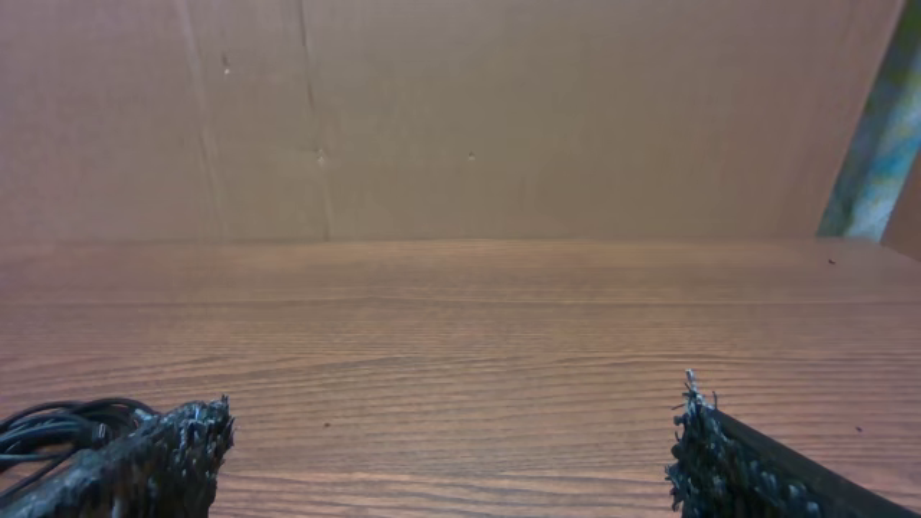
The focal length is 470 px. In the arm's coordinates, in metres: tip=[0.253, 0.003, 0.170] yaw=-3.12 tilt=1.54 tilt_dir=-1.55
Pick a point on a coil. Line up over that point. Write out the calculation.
Coil: pixel (65, 426)
Where the gripper would land: below the picture
Offset right in the picture ≈ -0.267 m
Offset up in the picture ≈ 0.155 m
Picture right, in the arm's axes = (cos(yaw), sin(yaw)) = (cos(-3.12), sin(-3.12)) = (-1.000, -0.022)
Picture up, in the arm's axes = (-sin(yaw), cos(yaw)) = (0.022, -1.000)
Move = offset right · picture right + offset up · picture up = -0.267 · (-1.000, -0.022) + 0.155 · (0.022, -1.000) = (0.270, -0.149) m
Target = tip + move = (0.253, 0.003) + (0.270, -0.149) = (0.523, -0.146) m
Distance to move = √(0.270² + (-0.149)²) = 0.308 m
Lined up already (within 0.02 m)? 0.308 ≥ 0.02, so no
